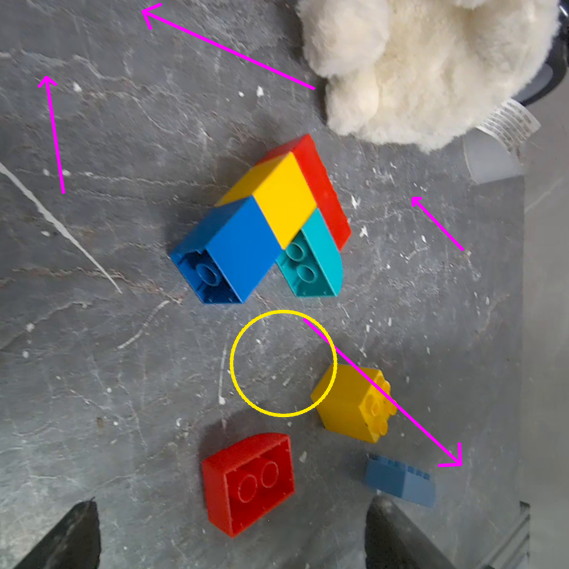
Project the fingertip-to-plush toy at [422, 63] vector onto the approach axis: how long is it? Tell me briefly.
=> Estimated 21.3 centimetres.
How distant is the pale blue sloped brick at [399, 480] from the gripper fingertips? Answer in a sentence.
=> The pale blue sloped brick at [399, 480] is 23.6 centimetres away.
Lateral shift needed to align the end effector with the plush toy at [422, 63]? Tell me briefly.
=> About 11.9 centimetres right.
